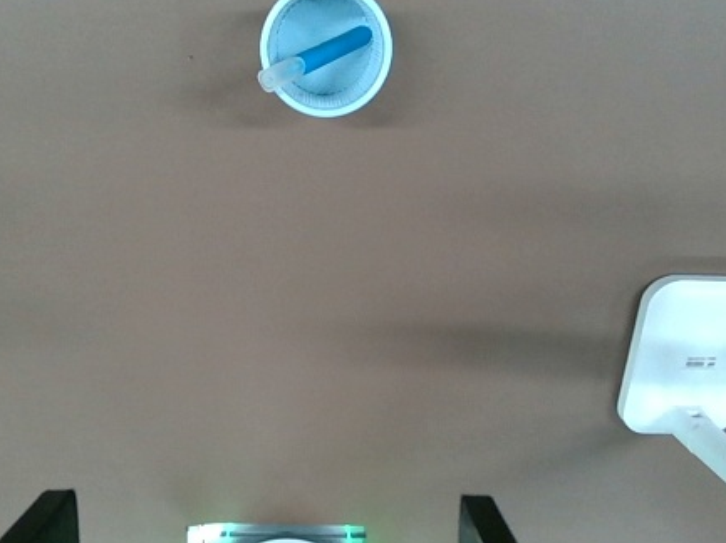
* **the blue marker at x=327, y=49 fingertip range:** 39.0 cm
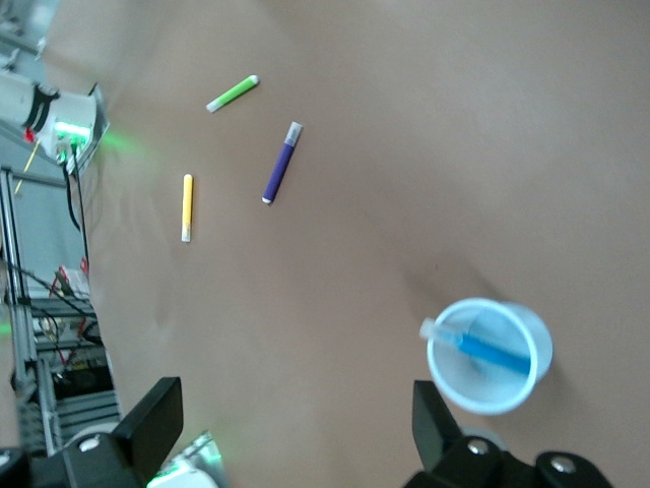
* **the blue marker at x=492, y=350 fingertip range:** 25.0 cm
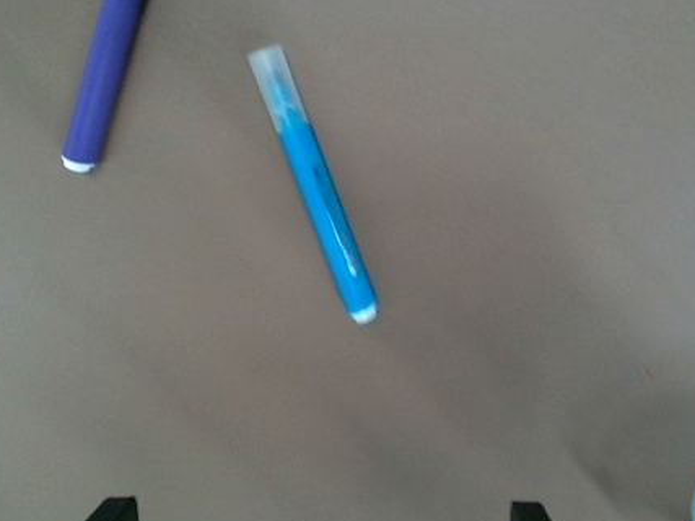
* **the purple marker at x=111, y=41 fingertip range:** 22.6 cm
